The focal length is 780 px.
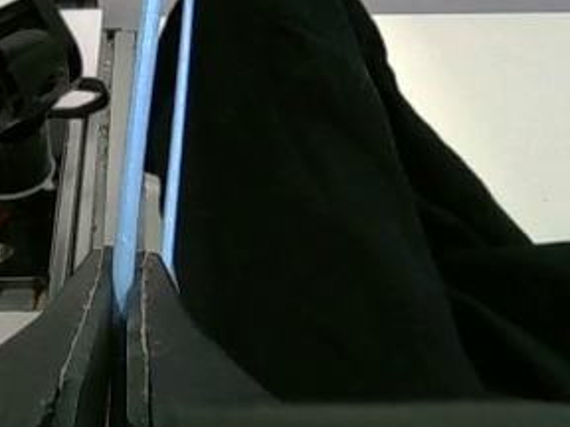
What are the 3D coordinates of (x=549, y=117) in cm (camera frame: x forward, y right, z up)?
(69.4, 22.0, 8.2)

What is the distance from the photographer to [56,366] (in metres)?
0.087

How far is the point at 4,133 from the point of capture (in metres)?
0.484

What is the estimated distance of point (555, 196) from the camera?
0.610 meters

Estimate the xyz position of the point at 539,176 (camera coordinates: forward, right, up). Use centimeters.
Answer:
(62.8, 19.1, 2.9)

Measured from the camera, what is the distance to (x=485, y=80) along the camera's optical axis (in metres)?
0.734

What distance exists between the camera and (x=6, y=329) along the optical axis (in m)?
0.458

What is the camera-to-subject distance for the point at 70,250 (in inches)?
20.76

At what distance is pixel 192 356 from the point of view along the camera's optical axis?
0.094 meters

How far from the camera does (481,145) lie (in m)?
0.655

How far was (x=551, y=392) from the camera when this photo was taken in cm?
42.9

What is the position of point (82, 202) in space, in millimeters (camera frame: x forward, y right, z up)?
(566, -152, 8)
